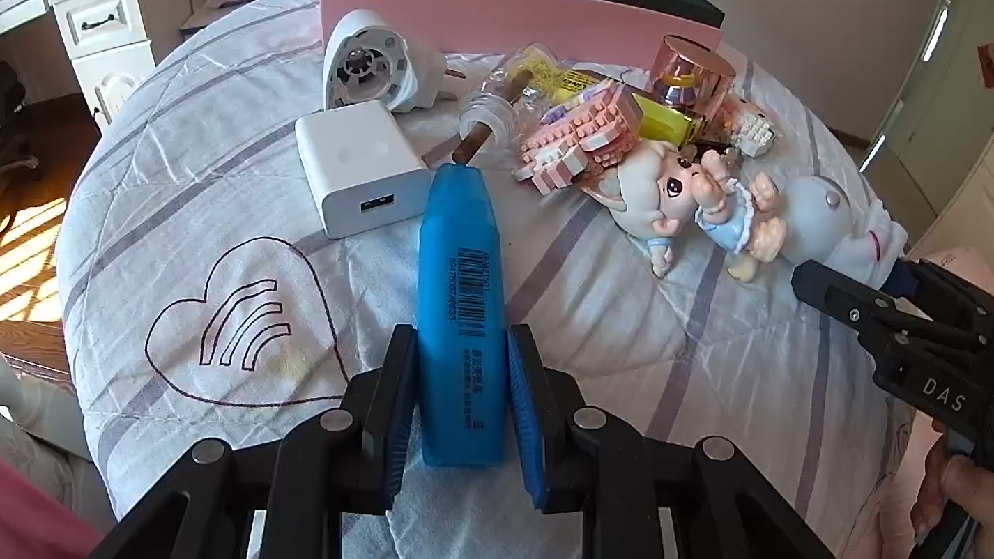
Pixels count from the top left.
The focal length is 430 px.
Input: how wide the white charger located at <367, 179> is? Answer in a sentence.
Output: The estimated width of the white charger located at <367, 179> is 37 millimetres.
